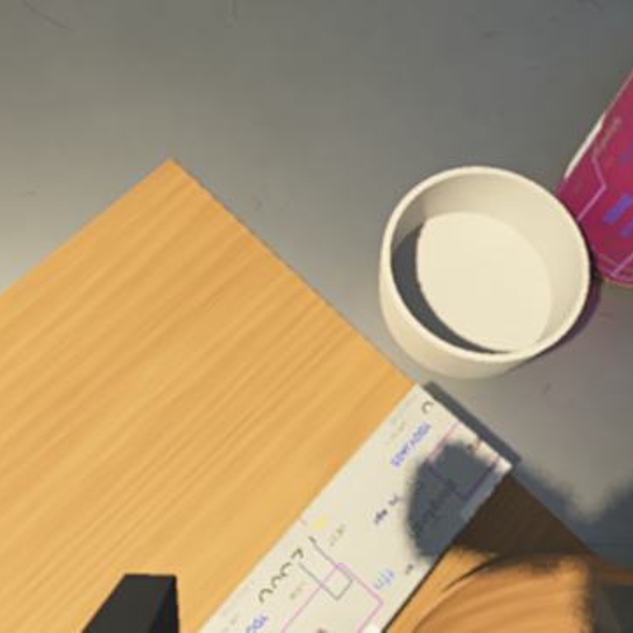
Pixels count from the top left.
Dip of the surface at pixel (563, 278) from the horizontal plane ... 86°
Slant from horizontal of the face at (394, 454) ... 0°
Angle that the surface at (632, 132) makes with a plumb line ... 0°
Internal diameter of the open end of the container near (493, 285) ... 7.2 centimetres
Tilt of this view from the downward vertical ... 18°
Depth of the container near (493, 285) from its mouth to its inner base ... 3.0 centimetres
